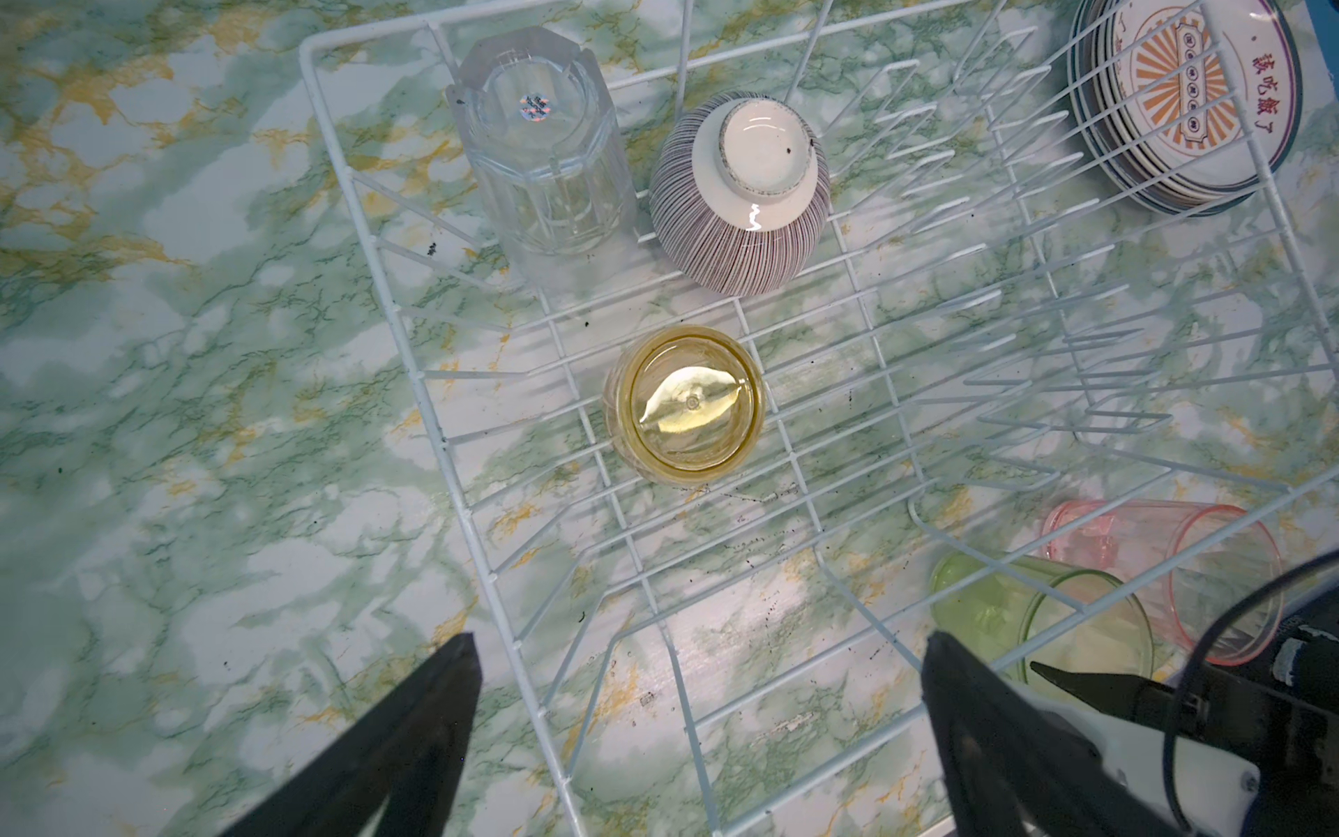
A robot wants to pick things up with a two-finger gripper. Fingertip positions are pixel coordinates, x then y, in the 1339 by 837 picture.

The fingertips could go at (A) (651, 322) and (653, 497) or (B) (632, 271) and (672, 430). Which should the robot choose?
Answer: A

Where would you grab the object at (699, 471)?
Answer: [[669, 315], [695, 501]]

